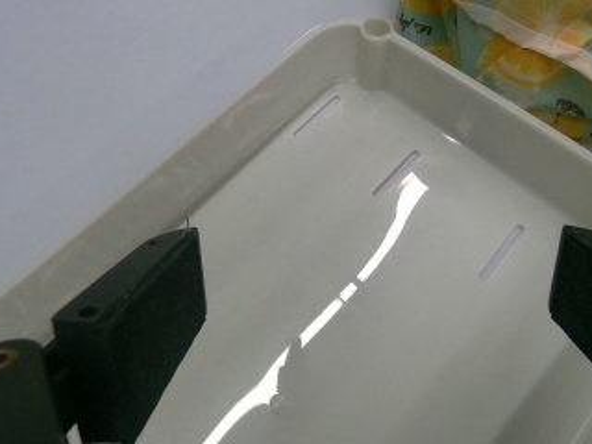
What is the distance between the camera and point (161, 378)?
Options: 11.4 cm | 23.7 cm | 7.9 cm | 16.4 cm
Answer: 7.9 cm
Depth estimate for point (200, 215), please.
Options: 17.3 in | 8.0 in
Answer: 8.0 in
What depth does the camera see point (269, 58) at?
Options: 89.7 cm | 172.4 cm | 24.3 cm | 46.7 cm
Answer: 24.3 cm
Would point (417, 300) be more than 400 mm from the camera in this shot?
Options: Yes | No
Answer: No
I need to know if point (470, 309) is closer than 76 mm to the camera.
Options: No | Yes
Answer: No
